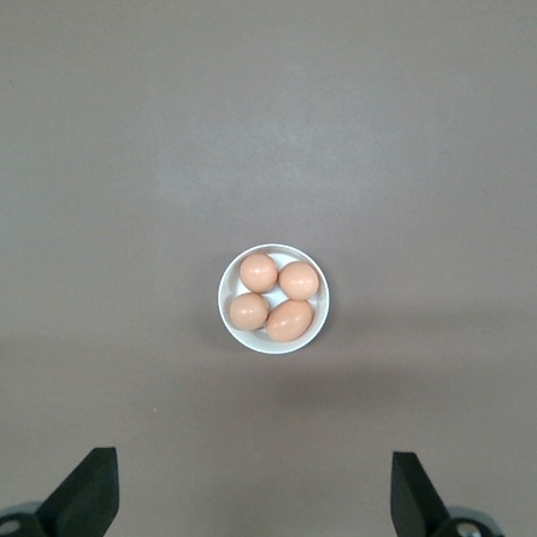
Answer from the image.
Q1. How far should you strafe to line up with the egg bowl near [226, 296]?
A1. left by 55mm

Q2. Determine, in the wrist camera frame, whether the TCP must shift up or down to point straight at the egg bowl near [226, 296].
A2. up

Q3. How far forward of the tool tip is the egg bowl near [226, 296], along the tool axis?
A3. 355mm

